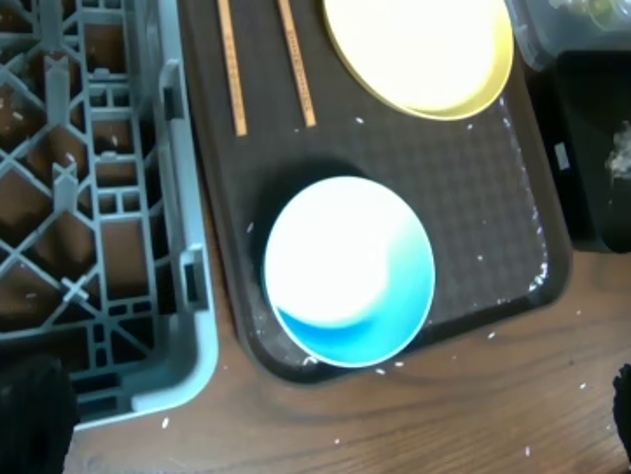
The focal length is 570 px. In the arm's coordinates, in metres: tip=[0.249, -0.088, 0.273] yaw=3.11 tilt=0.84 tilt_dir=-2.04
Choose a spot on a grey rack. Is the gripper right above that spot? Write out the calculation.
Grey rack: pixel (41, 177)
Going straight down, the gripper lands at: (134, 358)
Error right in the image ≈ -0.063 m
Error up in the image ≈ 0.102 m
Image right, in the arm's axes = (cos(yaw), sin(yaw)) = (cos(3.11), sin(3.11)) = (-1.000, 0.032)
Image up, in the arm's axes = (-sin(yaw), cos(yaw)) = (-0.032, -1.000)
Move = error right × image right + error up × image up = -0.063 × (-1.000, 0.032) + 0.102 × (-0.032, -1.000) = (0.060, -0.104) m
Goal = tip + move = (0.249, -0.088) + (0.060, -0.104) = (0.309, -0.192) m
Distance to move = √(0.060² + (-0.104)²) = 0.120 m
Lined up (within 0.02 m)? 0.120 ≥ 0.02, so no
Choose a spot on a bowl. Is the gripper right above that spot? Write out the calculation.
Bowl: pixel (346, 254)
Going straight down, the gripper lands at: (134, 358)
Error right in the image ≈ 0.139 m
Error up in the image ≈ 0.073 m
Image right, in the arm's axes = (cos(yaw), sin(yaw)) = (cos(3.11), sin(3.11)) = (-1.000, 0.032)
Image up, in the arm's axes = (-sin(yaw), cos(yaw)) = (-0.032, -1.000)
Move = error right × image right + error up × image up = 0.139 × (-1.000, 0.032) + 0.073 × (-0.032, -1.000) = (-0.141, -0.069) m
Goal = tip + move = (0.249, -0.088) + (-0.141, -0.069) = (0.108, -0.157) m
Distance to move = √((-0.141)² + (-0.069)²) = 0.157 m
Lined up (within 0.02 m)? 0.157 ≥ 0.02, so no
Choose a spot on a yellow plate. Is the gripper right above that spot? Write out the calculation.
Yellow plate: pixel (416, 14)
Going straight down, the gripper lands at: (134, 358)
Error right in the image ≈ 0.201 m
Error up in the image ≈ 0.284 m
Image right, in the arm's axes = (cos(yaw), sin(yaw)) = (cos(3.11), sin(3.11)) = (-1.000, 0.032)
Image up, in the arm's axes = (-sin(yaw), cos(yaw)) = (-0.032, -1.000)
Move = error right × image right + error up × image up = 0.201 × (-1.000, 0.032) + 0.284 × (-0.032, -1.000) = (-0.210, -0.278) m
Goal = tip + move = (0.249, -0.088) + (-0.210, -0.278) = (0.039, -0.366) m
Distance to move = √((-0.210)² + (-0.278)²) = 0.348 m
Lined up (within 0.02 m)? 0.348 ≥ 0.02, so no
